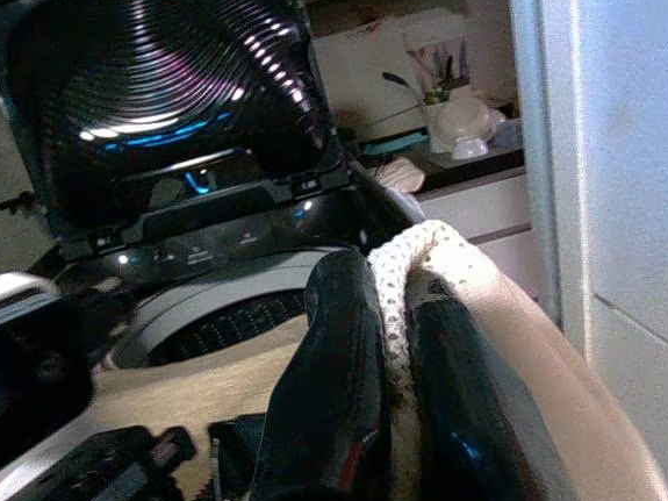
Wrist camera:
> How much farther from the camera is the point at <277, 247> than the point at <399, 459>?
About 740 mm.
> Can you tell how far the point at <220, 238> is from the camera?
About 846 mm.
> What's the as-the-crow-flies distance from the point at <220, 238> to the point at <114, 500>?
About 733 mm.
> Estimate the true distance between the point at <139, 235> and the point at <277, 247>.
About 250 mm.
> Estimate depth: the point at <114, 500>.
About 133 mm.
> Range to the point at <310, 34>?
About 707 mm.
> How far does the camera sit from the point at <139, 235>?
About 839 mm.
